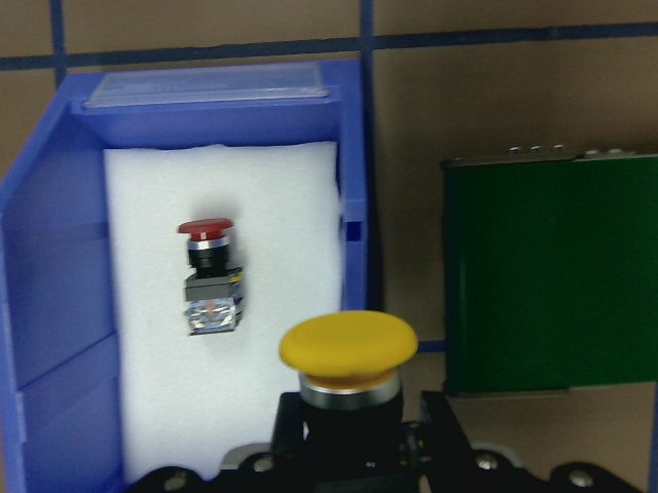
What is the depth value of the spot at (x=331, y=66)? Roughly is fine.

It's 32cm away.

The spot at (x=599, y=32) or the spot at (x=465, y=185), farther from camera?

The spot at (x=599, y=32), it's more distant.

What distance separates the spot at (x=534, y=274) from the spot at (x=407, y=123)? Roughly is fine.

They're about 15cm apart.

